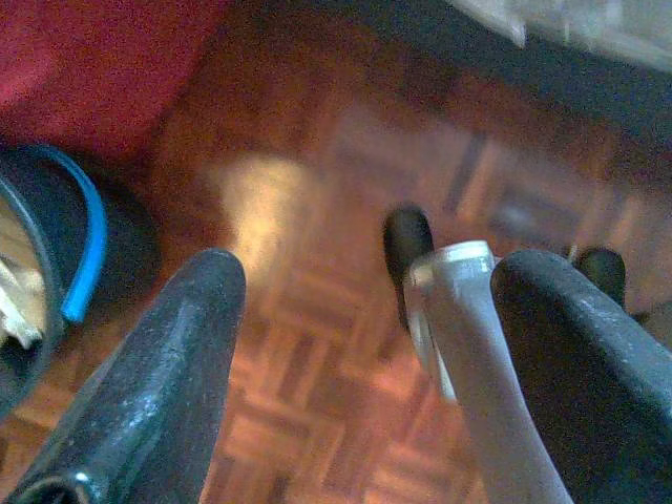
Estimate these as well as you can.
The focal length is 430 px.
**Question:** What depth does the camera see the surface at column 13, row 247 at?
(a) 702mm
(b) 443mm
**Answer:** (b) 443mm

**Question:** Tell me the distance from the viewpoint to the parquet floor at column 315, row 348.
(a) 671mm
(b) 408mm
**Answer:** (a) 671mm

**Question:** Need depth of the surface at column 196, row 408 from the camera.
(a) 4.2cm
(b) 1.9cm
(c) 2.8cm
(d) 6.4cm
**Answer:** (d) 6.4cm

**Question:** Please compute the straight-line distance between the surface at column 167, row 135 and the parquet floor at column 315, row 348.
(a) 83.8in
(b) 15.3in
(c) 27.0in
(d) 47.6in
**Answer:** (b) 15.3in

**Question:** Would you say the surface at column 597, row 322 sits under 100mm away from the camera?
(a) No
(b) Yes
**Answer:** (b) Yes

